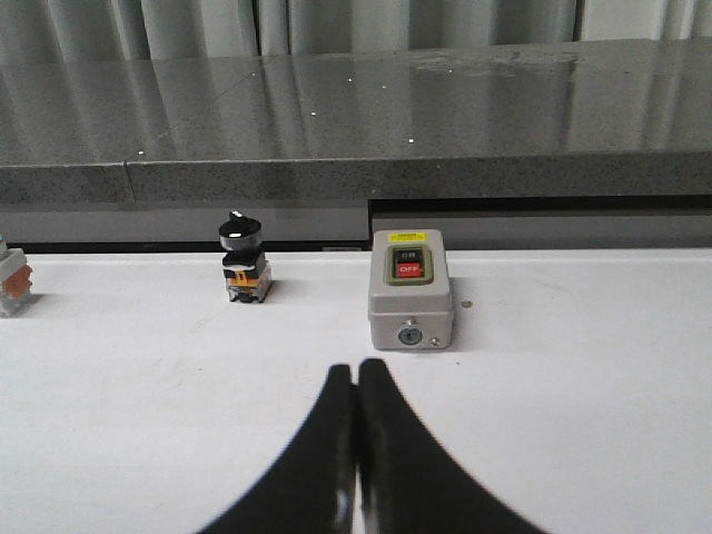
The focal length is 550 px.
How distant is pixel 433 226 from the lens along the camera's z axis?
0.519 meters

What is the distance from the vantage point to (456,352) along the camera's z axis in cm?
39.1

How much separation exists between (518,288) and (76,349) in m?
0.353

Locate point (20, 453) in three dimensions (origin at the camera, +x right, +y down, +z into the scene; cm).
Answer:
(-19.8, 11.9, 33.0)

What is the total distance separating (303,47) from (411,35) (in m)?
0.209

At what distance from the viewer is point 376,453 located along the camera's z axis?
0.078m

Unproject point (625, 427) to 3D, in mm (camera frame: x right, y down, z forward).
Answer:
(159, 101, 322)

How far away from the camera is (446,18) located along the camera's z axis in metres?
1.086

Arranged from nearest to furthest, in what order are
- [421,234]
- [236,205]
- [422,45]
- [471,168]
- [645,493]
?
[645,493] → [421,234] → [471,168] → [236,205] → [422,45]

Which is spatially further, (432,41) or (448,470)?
(432,41)

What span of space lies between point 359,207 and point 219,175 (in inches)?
5.19

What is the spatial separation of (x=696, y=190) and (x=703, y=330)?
0.131m

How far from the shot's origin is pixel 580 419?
329 mm

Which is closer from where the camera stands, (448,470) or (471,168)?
(448,470)

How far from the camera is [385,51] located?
39.57 inches

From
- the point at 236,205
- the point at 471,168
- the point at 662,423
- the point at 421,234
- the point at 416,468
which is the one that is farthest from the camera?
the point at 236,205

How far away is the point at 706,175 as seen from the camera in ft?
1.490

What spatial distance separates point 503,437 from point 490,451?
0.014 m

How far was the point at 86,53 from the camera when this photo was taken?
1129mm

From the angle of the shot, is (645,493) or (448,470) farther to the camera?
(645,493)

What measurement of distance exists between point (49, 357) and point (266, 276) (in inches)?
6.78

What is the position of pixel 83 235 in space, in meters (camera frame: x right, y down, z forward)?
(-0.271, -0.019, 0.557)

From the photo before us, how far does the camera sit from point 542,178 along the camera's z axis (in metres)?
0.470
